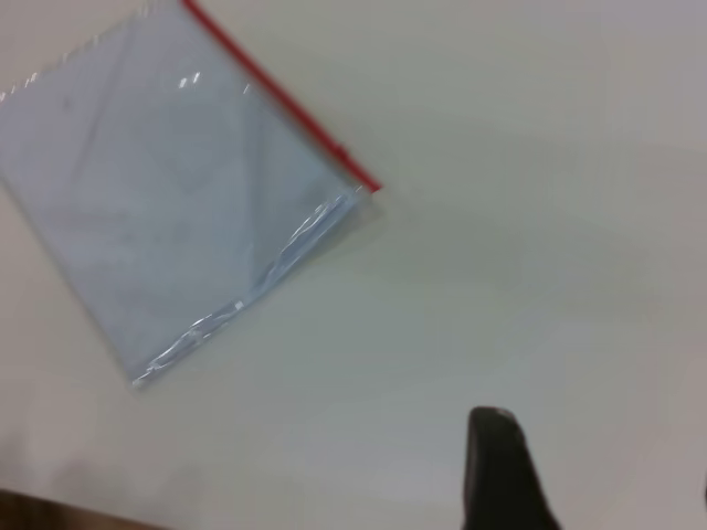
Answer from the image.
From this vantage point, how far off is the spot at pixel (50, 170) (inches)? 22.6
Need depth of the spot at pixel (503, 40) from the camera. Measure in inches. 22.5
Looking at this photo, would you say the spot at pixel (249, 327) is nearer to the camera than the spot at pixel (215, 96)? Yep.
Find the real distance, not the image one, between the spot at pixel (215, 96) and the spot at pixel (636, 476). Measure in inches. 17.1
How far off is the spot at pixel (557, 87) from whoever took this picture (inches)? 21.5
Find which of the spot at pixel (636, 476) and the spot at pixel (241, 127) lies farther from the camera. spot at pixel (241, 127)
